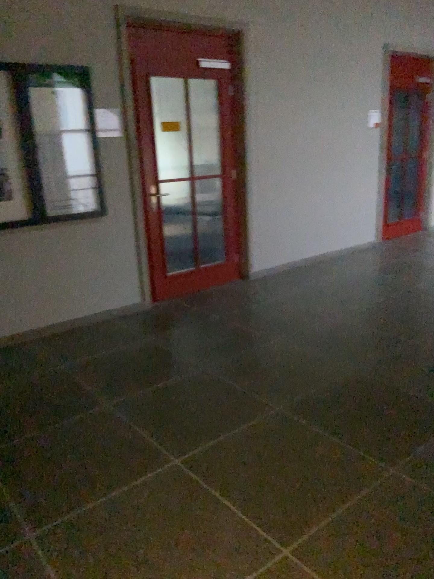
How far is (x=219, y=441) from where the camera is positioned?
2381mm

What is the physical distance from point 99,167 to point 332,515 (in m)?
3.12

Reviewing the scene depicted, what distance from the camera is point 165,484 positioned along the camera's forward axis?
2.09m

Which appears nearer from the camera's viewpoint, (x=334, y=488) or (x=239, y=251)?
(x=334, y=488)

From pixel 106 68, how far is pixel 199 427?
288 centimetres

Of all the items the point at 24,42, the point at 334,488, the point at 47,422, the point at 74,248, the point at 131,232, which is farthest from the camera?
the point at 131,232

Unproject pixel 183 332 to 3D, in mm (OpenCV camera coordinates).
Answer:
(-257, 385, 3779)

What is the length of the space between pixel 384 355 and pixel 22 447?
2273 mm

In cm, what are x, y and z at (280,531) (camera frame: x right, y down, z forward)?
(24, 93, 181)

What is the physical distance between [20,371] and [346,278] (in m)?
3.23

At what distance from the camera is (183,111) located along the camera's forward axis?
14.5 ft

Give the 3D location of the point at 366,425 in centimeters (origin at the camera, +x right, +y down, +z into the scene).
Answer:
(76, 72, 245)

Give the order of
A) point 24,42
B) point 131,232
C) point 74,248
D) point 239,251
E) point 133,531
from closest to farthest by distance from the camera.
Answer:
1. point 133,531
2. point 24,42
3. point 74,248
4. point 131,232
5. point 239,251

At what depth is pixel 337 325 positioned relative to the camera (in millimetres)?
3779

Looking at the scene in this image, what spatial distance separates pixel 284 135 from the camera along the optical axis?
4949 mm

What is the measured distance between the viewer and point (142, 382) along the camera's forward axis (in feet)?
9.90

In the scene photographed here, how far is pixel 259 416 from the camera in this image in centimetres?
258

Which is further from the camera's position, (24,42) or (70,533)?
(24,42)

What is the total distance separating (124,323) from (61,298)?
548 mm

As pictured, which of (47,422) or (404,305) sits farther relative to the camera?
(404,305)

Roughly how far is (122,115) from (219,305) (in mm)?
1806

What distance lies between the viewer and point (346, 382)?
9.51 feet

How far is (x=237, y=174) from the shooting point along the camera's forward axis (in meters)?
4.94
